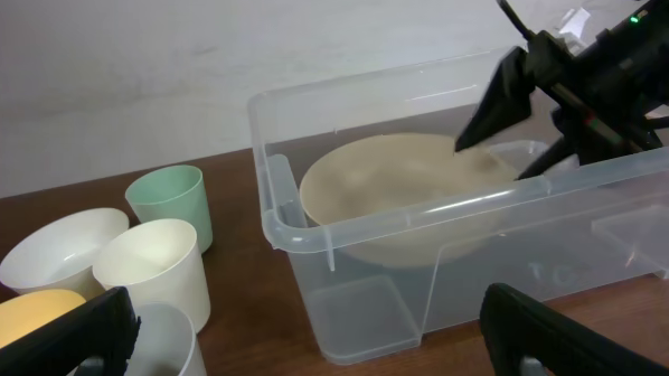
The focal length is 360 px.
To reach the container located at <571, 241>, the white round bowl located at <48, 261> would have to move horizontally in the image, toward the right.
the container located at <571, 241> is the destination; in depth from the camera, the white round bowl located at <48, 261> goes closer
